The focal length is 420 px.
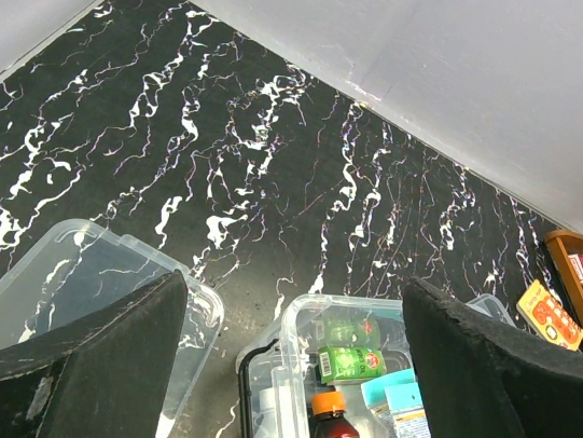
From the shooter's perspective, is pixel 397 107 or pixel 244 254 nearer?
pixel 244 254

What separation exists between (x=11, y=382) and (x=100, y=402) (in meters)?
0.031

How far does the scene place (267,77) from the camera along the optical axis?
62.5 cm

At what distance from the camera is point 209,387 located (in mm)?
360

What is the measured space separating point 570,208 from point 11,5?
0.910 meters

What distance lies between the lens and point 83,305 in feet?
1.151

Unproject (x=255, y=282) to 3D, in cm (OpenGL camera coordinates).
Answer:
(-3.6, -6.5, -43.4)

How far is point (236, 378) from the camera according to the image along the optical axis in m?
0.373

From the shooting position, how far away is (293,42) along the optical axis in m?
0.674

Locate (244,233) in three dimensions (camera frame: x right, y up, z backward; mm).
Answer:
(-51, -16, -460)

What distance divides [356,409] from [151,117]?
1.260 ft

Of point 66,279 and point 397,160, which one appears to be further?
point 397,160

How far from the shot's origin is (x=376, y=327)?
14.54 inches

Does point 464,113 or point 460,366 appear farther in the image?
point 464,113

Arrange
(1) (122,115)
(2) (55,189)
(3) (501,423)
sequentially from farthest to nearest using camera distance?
1. (1) (122,115)
2. (2) (55,189)
3. (3) (501,423)

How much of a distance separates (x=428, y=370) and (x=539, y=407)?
56 millimetres

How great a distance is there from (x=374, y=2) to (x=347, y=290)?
417mm

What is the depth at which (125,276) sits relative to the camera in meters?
0.377

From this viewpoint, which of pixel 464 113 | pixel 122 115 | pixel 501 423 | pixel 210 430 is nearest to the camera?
pixel 501 423

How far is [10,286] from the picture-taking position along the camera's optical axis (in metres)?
0.333

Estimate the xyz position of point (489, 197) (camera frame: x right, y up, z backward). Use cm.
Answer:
(34.1, 3.6, -72.0)

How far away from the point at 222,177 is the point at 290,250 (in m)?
0.115

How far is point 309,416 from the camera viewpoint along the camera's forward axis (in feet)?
1.220
